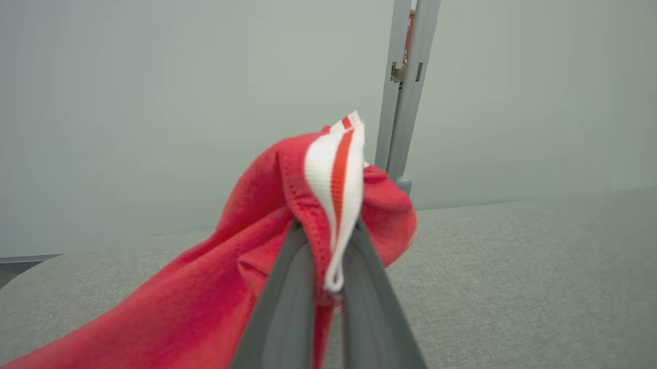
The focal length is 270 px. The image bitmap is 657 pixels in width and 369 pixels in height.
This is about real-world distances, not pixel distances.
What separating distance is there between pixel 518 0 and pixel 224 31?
50.7cm

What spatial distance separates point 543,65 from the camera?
20.64 inches

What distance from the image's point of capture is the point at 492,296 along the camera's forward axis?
24.8cm

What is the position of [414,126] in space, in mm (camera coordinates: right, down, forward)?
(180, -123, 570)

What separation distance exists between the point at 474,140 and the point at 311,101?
375 mm

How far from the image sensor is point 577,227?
0.339 meters

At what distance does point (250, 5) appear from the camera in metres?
0.408

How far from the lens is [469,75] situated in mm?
520

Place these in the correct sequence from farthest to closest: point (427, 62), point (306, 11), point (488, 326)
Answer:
1. point (427, 62)
2. point (306, 11)
3. point (488, 326)

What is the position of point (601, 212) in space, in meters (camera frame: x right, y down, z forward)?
(0.380, 0.039, 0.374)

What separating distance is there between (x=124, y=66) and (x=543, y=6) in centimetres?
74.1

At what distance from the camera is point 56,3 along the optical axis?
0.368 m

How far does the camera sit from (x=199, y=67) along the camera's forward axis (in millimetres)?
451

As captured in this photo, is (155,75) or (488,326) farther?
(155,75)

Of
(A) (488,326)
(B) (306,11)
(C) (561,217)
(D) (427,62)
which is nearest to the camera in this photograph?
(A) (488,326)

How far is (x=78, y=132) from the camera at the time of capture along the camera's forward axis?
0.486m

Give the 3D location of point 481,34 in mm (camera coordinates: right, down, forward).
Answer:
(277, -271, 479)

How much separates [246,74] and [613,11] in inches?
27.32

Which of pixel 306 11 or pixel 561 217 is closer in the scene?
pixel 561 217

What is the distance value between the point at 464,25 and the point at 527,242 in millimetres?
380

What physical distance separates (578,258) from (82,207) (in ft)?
2.872

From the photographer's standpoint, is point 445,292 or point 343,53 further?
point 343,53

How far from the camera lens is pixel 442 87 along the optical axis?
1.734 feet
